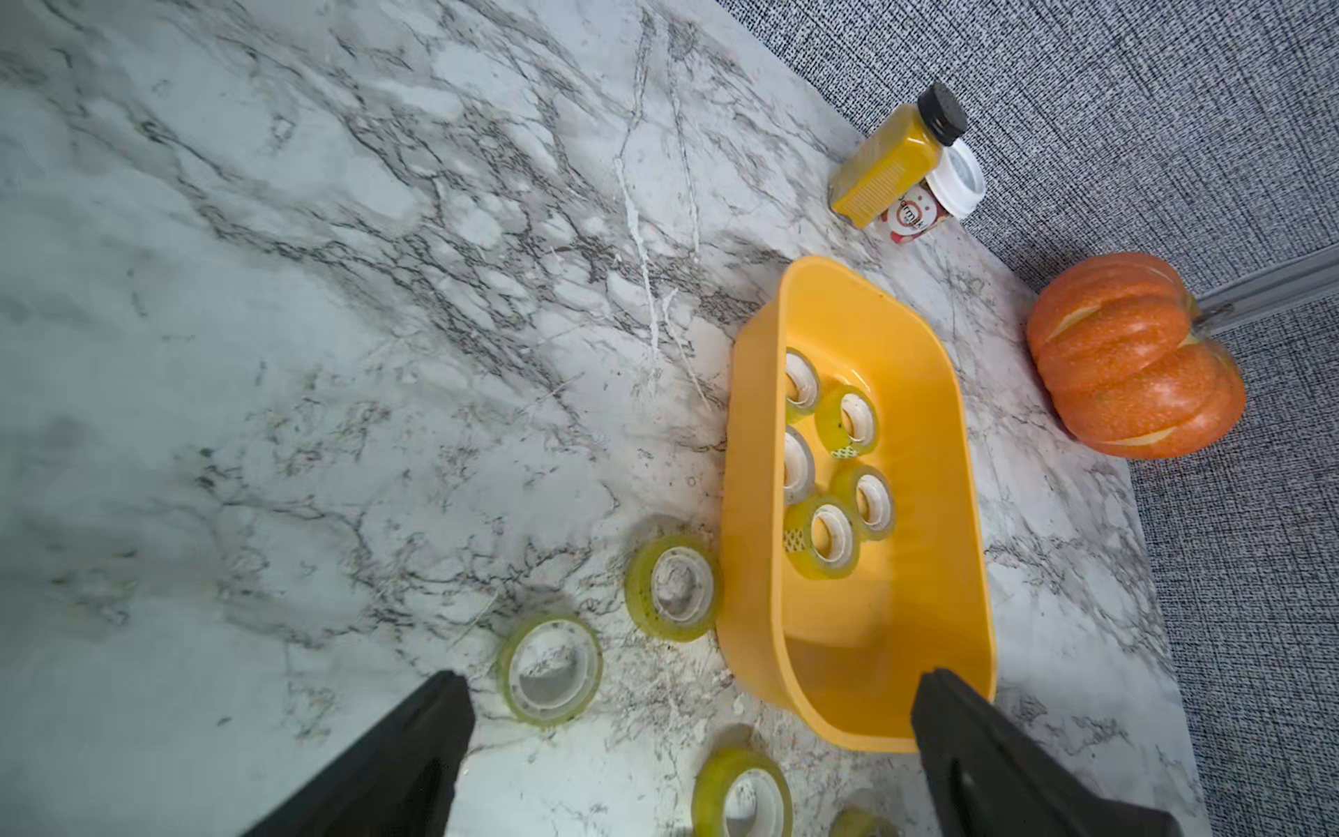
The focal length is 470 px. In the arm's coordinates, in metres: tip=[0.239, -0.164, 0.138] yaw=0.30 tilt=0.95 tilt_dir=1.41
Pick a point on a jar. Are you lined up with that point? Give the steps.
Jar: pixel (916, 213)
Spot straight below the gripper: (524, 649)
Error right in the picture ≈ 0.291 m
Error up in the picture ≈ 0.322 m
Picture right, in the arm's axes = (cos(yaw), sin(yaw)) = (cos(0.30), sin(0.30)) = (0.955, 0.296)
Picture up, in the arm's axes = (-sin(yaw), cos(yaw)) = (-0.296, 0.955)
Move = error right × picture right + error up × picture up = 0.291 × (0.955, 0.296) + 0.322 × (-0.296, 0.955) = (0.183, 0.394) m
Target = tip + move = (0.239, -0.164) + (0.183, 0.394) = (0.422, 0.230) m
Length of the move = √(0.183² + 0.394²) = 0.434 m
Lined up (within 0.02 m)? 0.434 ≥ 0.02, so no
